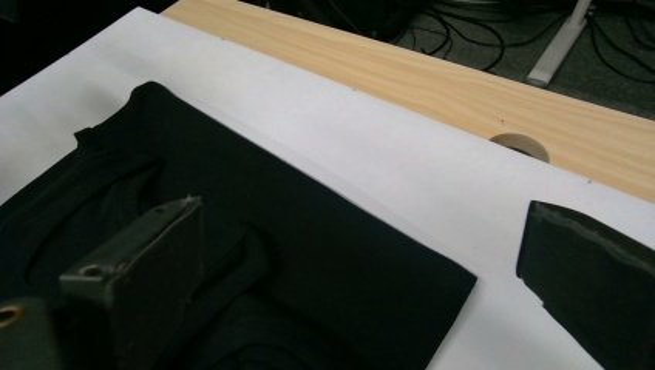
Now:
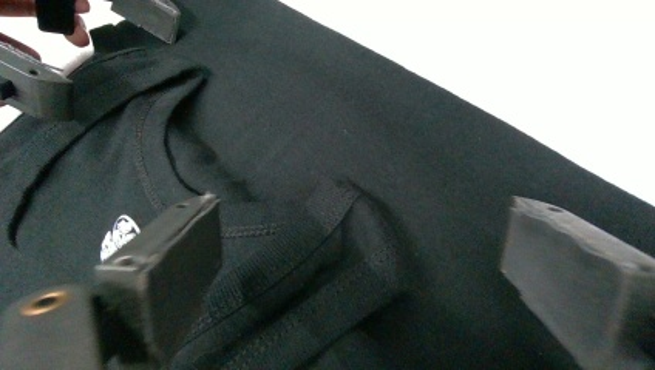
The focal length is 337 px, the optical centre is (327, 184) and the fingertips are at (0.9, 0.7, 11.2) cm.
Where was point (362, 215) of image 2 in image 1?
[251, 237]
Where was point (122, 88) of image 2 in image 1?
[109, 174]
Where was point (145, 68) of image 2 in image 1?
[123, 161]
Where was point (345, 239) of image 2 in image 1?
[242, 250]
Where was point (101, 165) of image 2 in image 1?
[95, 223]
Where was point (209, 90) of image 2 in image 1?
[164, 173]
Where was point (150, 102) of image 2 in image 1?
[127, 182]
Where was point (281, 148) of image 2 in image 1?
[211, 206]
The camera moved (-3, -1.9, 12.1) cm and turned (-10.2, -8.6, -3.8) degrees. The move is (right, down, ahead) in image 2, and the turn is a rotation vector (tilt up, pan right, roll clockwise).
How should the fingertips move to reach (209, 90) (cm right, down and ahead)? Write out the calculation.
In image 1: (164, 173)
Lens distortion: small, but the shift is too small to rely on once the turn is undone
Estimated depth: about 19.1 cm
Right of the camera = (x - centre x) * depth / focal length = (209 - 327) * 19.1 / 337 = -6.7 cm
Down from the camera = (y - centre y) * depth / focal length = (90 - 184) * 19.1 / 337 = -5.3 cm
From the fingertips = (right, down, depth) - fingertips = (-6.7, -5.3, 19.1) - (0.9, 0.7, 11.2) = (-7.6, -6.0, 7.9) cm
Between the fingers? no
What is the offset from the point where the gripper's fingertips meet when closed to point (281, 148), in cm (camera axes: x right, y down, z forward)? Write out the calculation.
In image 1: (211, 206)
Lens distortion: small, but the shift is too small to rely on once the turn is undone
Estimated depth: about 15.8 cm
Right of the camera = (x - centre x) * depth / focal length = (281 - 327) * 15.8 / 337 = -2.2 cm
Down from the camera = (y - centre y) * depth / focal length = (148 - 184) * 15.8 / 337 = -1.7 cm
From the fingertips = (right, down, depth) - fingertips = (-2.2, -1.7, 15.8) - (0.9, 0.7, 11.2) = (-3.1, -2.4, 4.6) cm
Between the fingers? no
